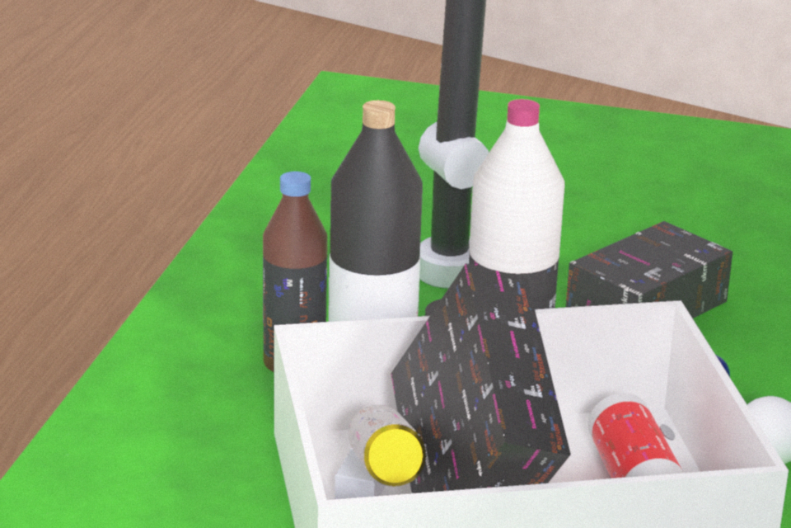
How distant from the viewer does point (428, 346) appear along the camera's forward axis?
1.752 meters

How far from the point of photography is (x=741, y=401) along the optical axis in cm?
172.9

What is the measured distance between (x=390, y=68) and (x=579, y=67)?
45.6cm

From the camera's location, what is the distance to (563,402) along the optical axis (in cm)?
191.5

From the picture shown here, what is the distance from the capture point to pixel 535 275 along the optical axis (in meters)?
1.866

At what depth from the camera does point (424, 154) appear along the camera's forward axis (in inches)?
83.36

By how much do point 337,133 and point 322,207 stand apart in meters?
0.223

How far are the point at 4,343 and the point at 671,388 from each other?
6.025ft

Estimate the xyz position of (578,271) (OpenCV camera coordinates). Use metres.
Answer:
(0.197, 0.008, 2.074)

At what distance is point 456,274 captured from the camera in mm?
2142

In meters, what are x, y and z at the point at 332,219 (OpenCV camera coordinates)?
(-0.060, -0.042, 1.852)

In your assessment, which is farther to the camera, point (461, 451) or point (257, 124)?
point (257, 124)

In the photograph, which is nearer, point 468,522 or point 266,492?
point 468,522

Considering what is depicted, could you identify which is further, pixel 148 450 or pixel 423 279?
pixel 423 279

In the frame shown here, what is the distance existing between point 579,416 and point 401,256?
248 mm

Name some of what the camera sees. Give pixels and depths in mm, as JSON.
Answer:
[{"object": "box", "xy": [482, 388], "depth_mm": 1636}, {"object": "can", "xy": [387, 445], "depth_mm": 1619}]

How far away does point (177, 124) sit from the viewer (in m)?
4.361

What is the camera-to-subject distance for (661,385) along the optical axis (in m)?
1.926
